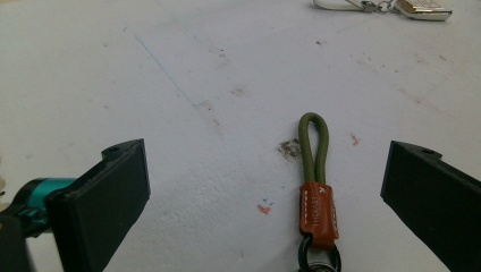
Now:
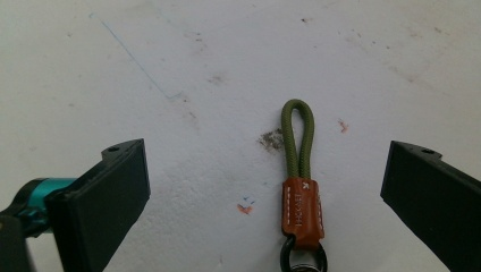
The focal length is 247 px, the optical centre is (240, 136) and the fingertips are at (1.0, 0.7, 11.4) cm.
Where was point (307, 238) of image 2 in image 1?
[324, 238]
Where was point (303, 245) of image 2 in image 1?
[319, 244]
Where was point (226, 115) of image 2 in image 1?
[247, 123]
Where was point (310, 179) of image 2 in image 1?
[325, 185]
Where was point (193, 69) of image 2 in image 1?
[217, 81]
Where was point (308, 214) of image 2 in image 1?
[324, 215]
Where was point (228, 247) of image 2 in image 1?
[248, 243]
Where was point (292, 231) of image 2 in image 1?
[309, 230]
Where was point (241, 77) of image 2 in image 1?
[261, 91]
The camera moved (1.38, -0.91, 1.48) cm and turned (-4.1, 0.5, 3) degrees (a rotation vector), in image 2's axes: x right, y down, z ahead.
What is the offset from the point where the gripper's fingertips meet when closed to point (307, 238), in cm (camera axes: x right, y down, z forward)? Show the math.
Same point in image 1: (324, 238)
Lens distortion: small
Corrected for the turn = (324, 238) rotated by (4.1, -0.5, -3) degrees = (324, 213)
Disparity in y = 213 - 238 = -25 px
Pixels from centre = 213 - 136 = 77 px
Depth = (focal length * move down - pixels from centre * move ahead) / disparity = (247 * (-0.91) - 77 * 1.48) / (-25) = (-224.77 - 113.96) / (-25) = -338.73 / (-25) = 13.5 cm
Right of the camera = (x - centre x) * depth / focal length = (307 - 240) * 13.5 / 247 = 3.7 cm
Down from the camera = (y - centre y) * depth / focal length = (238 - 136) * 13.5 / 247 = 5.6 cm
From the fingertips = (right, down, depth) - fingertips = (3.7, 5.6, 13.5) - (1.0, 0.7, 11.4) = (2.7, 4.9, 2.1) cm
Would closing now pinch that exact spot? no
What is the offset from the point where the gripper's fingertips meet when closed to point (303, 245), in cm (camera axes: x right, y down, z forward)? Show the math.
Same point in image 1: (319, 244)
Lens distortion: small
Corrected for the turn = (319, 244) rotated by (4.1, -0.5, -3) degrees = (319, 219)
Disparity in y = 219 - 245 = -26 px
Pixels from centre = 219 - 136 = 83 px
Depth = (focal length * move down - pixels from centre * move ahead) / disparity = (247 * (-0.91) - 83 * 1.48) / (-26) = (-224.77 - 122.84) / (-26) = -347.61 / (-26) = 13.4 cm
Right of the camera = (x - centre x) * depth / focal length = (303 - 240) * 13.4 / 247 = 3.4 cm
Down from the camera = (y - centre y) * depth / focal length = (245 - 136) * 13.4 / 247 = 5.9 cm
From the fingertips = (right, down, depth) - fingertips = (3.4, 5.9, 13.4) - (1.0, 0.7, 11.4) = (2.4, 5.2, 2.0) cm
Would closing now pinch that exact spot? no
